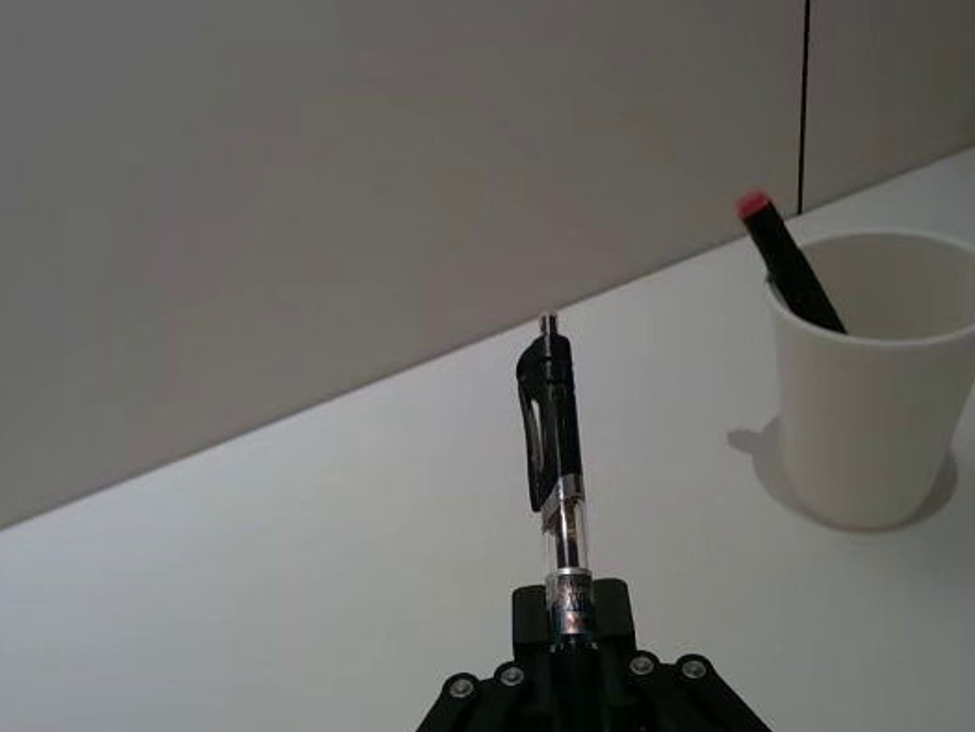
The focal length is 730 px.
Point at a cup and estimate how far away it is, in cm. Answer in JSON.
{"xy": [875, 396], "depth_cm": 26.8}
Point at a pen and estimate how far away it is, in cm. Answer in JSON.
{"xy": [788, 266], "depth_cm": 28.5}
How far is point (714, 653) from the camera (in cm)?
28.9
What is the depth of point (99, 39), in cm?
32.8
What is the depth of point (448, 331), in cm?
48.2
